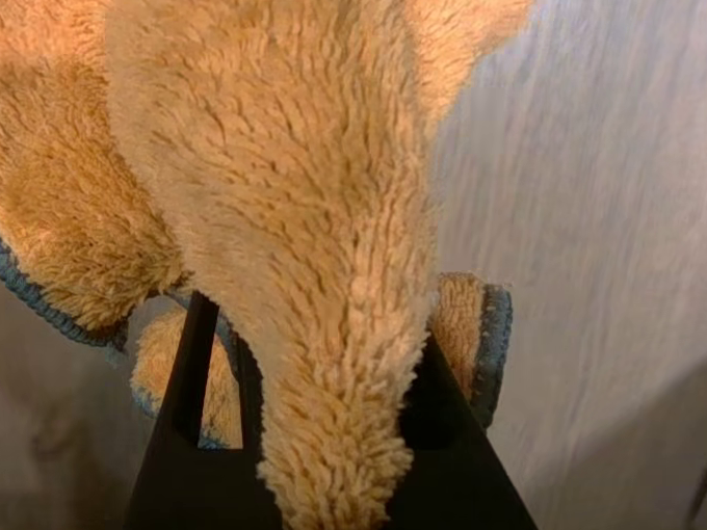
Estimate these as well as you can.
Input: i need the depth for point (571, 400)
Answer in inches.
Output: about 20.9 inches
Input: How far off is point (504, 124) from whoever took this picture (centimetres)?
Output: about 42.4 centimetres
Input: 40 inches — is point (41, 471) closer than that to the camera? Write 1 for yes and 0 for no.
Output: 1
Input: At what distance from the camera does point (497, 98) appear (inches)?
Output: about 16.4 inches
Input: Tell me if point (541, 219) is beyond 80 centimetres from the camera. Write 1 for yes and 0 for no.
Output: 0
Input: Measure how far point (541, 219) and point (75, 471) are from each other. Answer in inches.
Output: about 14.8 inches
